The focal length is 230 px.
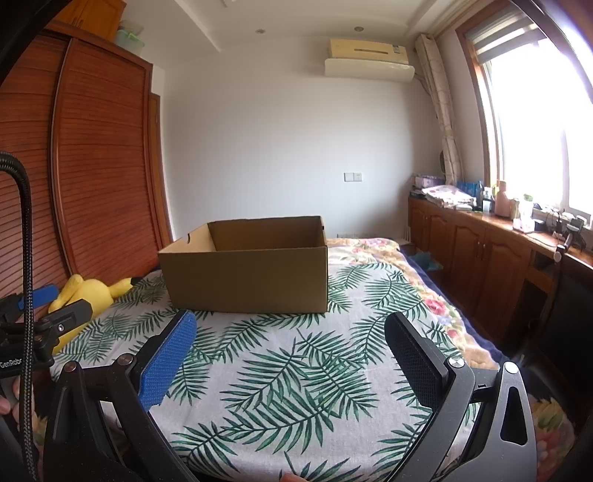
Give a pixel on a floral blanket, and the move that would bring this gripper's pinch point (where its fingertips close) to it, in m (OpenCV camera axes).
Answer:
[371, 248], offset (0.487, -0.016, 1.201)

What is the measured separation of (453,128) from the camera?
1440mm

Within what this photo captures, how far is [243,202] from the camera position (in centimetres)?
219.4

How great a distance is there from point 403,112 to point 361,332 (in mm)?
2313

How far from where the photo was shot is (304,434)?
0.559ft

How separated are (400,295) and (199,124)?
2.329 m

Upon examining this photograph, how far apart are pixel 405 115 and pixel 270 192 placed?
1.595m

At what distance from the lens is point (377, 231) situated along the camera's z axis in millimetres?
2217

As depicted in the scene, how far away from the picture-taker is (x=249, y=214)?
2.232 m

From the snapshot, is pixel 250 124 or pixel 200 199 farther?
pixel 200 199

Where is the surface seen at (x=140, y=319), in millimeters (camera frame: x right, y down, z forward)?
(-298, 146, 364)

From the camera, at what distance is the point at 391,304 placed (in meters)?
0.379

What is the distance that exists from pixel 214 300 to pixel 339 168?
1.940 meters

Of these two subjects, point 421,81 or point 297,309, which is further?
point 421,81

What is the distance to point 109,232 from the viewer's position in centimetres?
85.1

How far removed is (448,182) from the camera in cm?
161.4

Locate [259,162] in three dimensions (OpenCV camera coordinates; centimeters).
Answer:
(-29.6, -79.2, 205.9)
